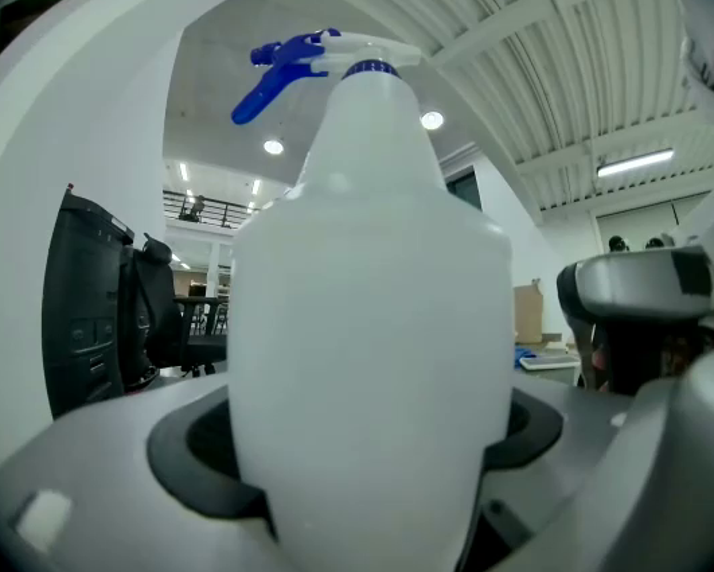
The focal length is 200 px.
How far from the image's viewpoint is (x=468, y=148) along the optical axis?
403.5 centimetres

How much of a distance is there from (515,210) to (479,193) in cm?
129.8

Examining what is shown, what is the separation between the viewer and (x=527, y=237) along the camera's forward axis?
322.0 cm

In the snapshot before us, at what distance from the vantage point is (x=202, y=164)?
5.032m

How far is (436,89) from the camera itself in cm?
102.8

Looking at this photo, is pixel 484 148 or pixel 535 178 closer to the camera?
pixel 484 148

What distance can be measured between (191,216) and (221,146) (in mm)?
2218

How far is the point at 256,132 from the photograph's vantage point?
432.0cm

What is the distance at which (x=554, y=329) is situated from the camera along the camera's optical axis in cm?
275.6

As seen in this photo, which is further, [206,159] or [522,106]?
[206,159]

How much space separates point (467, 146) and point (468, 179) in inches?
36.28

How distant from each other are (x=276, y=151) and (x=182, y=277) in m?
5.452

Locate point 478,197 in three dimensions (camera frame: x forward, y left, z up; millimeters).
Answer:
(4416, -3106, 2263)

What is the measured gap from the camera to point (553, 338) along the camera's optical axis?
2741 millimetres

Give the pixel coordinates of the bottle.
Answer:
(370,360)

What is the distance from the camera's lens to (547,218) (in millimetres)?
2873

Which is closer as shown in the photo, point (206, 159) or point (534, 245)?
point (534, 245)

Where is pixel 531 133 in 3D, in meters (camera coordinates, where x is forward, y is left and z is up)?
(1.391, -1.872, 1.616)
